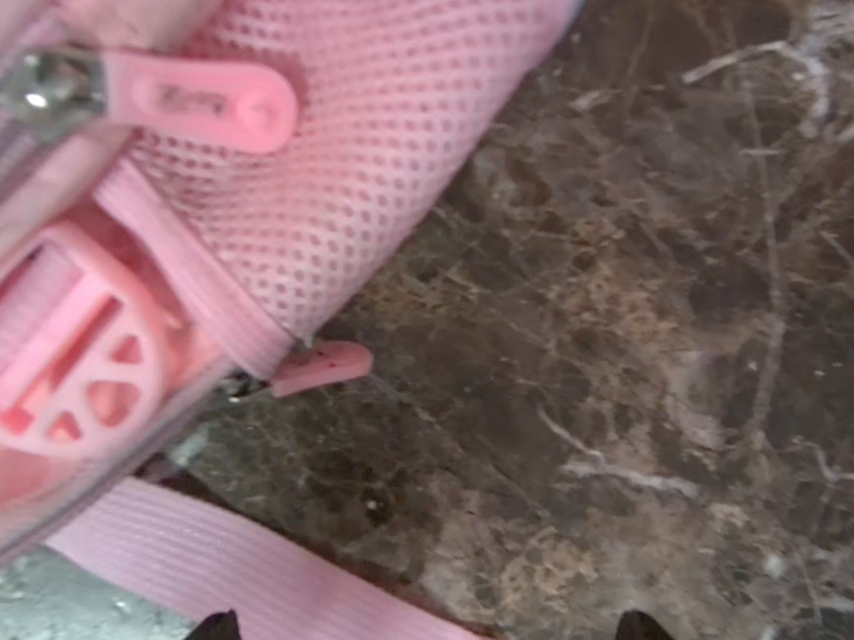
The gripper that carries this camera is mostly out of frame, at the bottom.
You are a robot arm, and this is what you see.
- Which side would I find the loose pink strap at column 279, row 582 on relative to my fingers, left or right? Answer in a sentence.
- Horizontally, the loose pink strap at column 279, row 582 is offset from the gripper to the left.
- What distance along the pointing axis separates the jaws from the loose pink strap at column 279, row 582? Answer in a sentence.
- Along the tool axis, the loose pink strap at column 279, row 582 sits beyond the tool tip by 2.5 cm.
